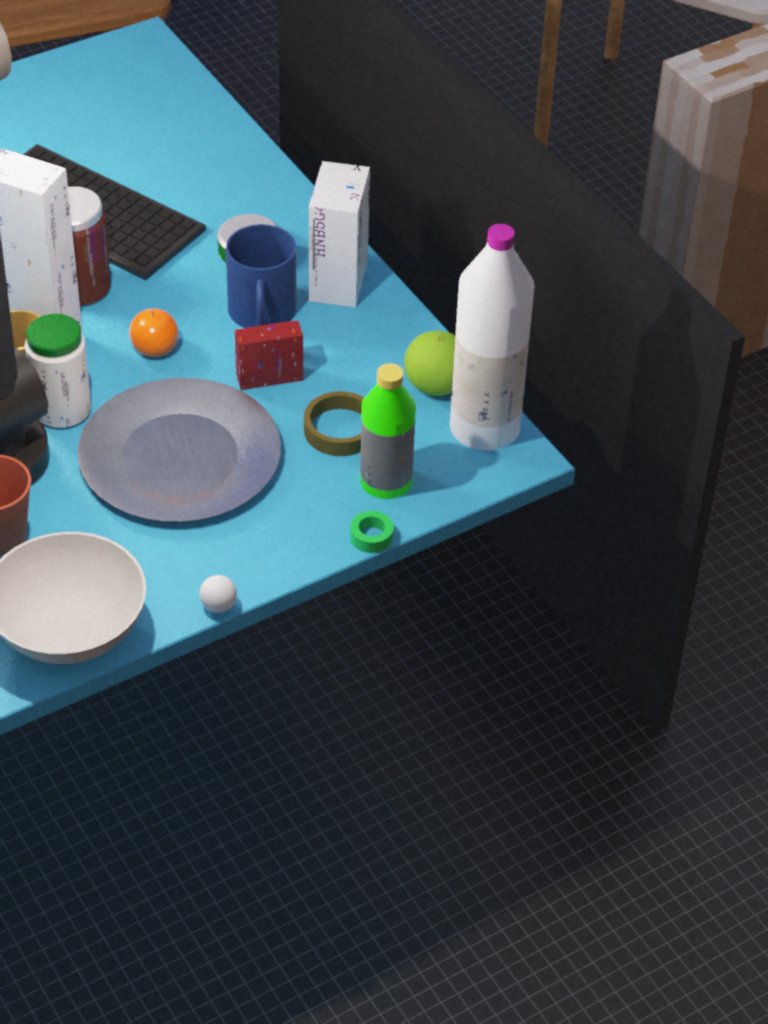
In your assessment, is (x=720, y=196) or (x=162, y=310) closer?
(x=162, y=310)

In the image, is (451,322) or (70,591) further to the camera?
(451,322)

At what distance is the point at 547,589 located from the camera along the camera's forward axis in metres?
3.381

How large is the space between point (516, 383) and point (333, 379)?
0.268 m

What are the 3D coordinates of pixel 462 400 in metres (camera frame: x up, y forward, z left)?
(0.136, 2.653, -0.096)

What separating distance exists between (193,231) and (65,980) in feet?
3.355

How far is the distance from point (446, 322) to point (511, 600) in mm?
445

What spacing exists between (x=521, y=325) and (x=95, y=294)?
61.4 centimetres

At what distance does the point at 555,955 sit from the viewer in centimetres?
296.6

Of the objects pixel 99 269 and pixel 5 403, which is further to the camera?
pixel 99 269

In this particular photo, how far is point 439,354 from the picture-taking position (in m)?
2.706

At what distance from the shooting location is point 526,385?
318.6cm

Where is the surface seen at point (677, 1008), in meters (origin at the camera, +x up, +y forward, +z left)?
(-0.665, 2.915, -0.393)

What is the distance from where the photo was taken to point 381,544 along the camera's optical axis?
2.566 meters

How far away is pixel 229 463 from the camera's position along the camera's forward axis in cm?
266.3

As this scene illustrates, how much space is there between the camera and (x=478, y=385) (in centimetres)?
261.9

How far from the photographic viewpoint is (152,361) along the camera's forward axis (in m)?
2.790
